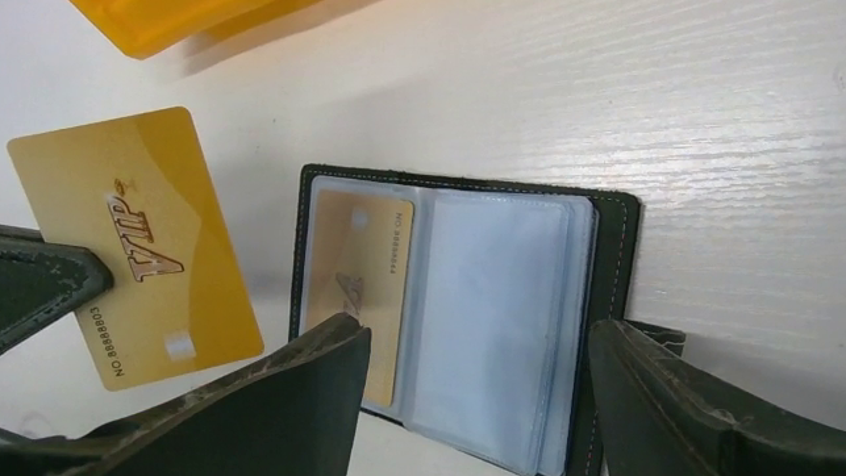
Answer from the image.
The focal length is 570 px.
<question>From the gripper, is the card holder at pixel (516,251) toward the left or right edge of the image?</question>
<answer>right</answer>
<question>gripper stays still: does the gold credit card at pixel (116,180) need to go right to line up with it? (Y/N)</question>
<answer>Y</answer>
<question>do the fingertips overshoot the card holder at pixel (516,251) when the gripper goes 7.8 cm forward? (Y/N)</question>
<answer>Y</answer>
